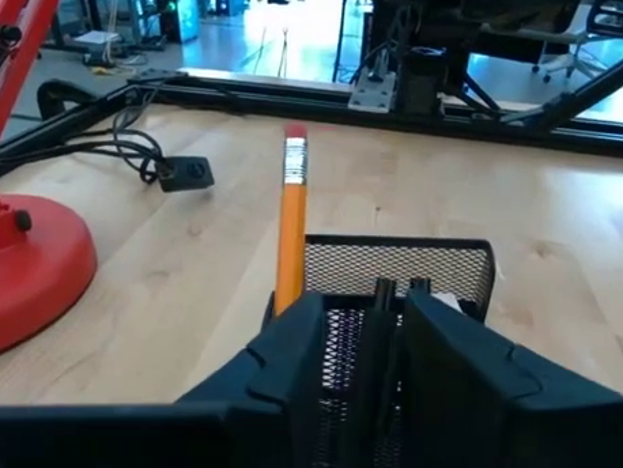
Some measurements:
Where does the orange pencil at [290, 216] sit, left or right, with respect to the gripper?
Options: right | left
left
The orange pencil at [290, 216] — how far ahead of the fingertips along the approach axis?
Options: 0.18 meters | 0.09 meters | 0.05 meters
0.05 meters
